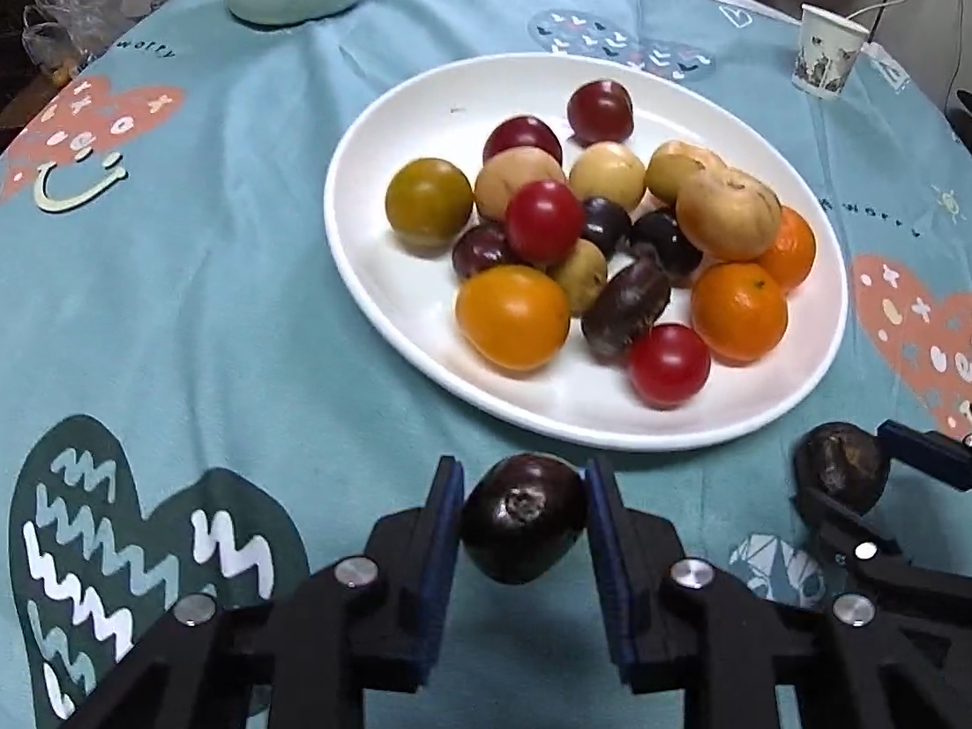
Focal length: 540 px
### If only a small saucer is free to put one down on, which would fit on it more easily, the dark purple fruit at (522, 519) or the paper cup?
the dark purple fruit

### Does the dark purple fruit at (522, 519) miss out on being the less distant of it and the paper cup from the lens?
no

### Which image direction, right or left, takes a centred tool toward the red tomato at (669, 364)?
right

### Which would a vertical shutter slit moving right-to-left across the frame expose first, the olive-green fruit at (429, 203) or the paper cup?
the paper cup

### Does the paper cup fail to be nearer the lens than the dark purple fruit at (522, 519)?
yes

### After a horizontal mirror of the image, is the paper cup found to the right or left of the dark purple fruit at (522, 519)?
left

